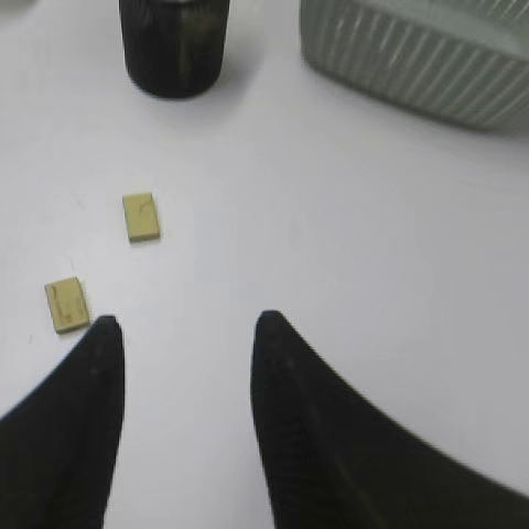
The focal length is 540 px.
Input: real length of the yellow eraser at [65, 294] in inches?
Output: 1.2 inches
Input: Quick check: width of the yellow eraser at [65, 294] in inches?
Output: 0.8 inches
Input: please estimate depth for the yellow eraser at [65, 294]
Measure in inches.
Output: 13.3 inches
